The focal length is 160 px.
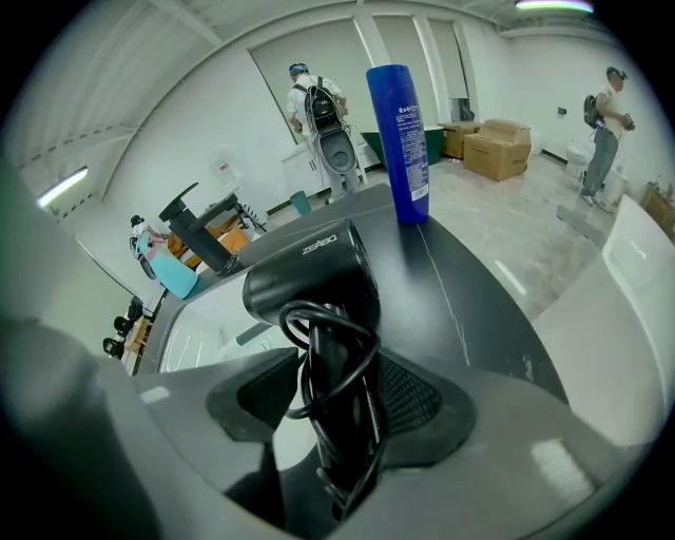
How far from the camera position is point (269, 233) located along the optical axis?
0.354 metres

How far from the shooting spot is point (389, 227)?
0.734 feet

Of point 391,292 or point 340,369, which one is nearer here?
point 340,369

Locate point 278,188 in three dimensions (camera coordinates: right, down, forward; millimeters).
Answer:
(-1001, -1474, 2586)

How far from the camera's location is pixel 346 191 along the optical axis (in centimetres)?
208.4

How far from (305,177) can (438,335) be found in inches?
95.20

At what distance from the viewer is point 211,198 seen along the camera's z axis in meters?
2.351

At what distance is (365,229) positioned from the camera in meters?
0.241

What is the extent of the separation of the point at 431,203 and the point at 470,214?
1.351ft

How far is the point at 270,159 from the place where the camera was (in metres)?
2.219

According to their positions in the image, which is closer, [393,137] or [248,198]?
[393,137]

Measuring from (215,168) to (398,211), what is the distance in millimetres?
3015

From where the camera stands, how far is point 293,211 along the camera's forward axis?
8.312 ft

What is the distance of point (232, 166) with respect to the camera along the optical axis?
2.113m

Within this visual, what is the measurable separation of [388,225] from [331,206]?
0.502 feet

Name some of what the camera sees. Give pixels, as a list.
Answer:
- dryer barrel (312,270)
- cord-wrapped handle (338,411)

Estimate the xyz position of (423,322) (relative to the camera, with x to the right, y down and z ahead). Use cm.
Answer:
(8.1, 4.7, 13.2)

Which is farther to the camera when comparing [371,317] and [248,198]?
[248,198]
